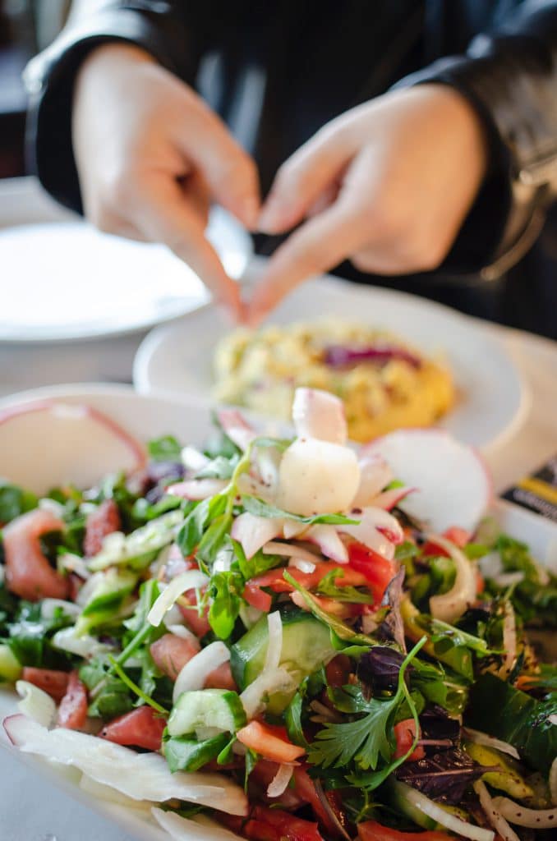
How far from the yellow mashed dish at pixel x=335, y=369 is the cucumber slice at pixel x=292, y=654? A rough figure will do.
around 29 centimeters
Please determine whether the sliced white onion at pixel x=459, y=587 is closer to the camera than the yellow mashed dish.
yes
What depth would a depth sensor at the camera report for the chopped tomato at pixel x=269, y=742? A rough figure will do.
around 36 centimeters
